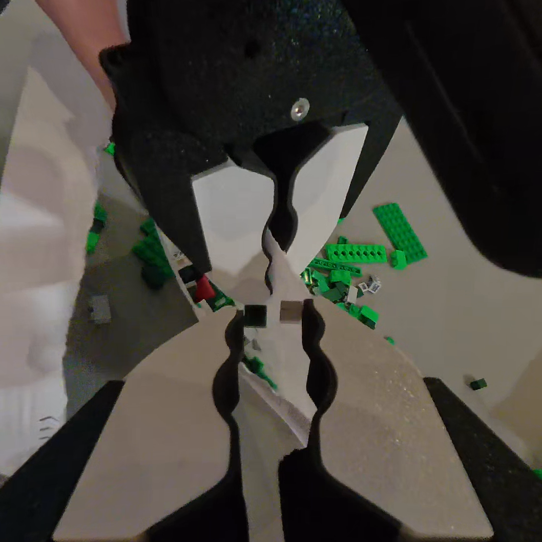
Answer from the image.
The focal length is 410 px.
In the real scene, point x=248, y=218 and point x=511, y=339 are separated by 14.9 inches, point to point.
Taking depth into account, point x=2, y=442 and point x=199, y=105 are 6.7 inches apart.
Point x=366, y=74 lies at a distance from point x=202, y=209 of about 2.3 inches.
